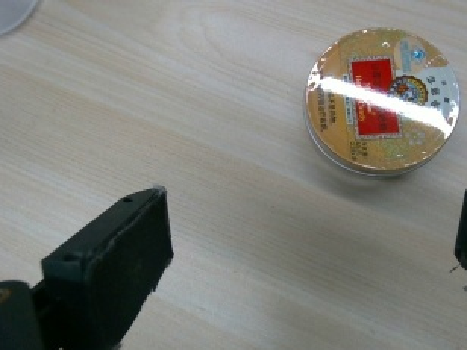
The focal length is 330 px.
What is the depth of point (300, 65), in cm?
18.2
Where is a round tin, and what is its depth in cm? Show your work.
Location: (382, 91)
Endpoints: (307, 102), (458, 102)
Apparent size = 458 - 307 = 151 px
Physical size: about 6.7 cm
Distance from the camera = focal length * physical size / apparent size = 330 * 6.7 / 151 = 14.6 cm
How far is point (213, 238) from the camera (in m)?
0.169
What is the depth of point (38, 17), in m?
0.198
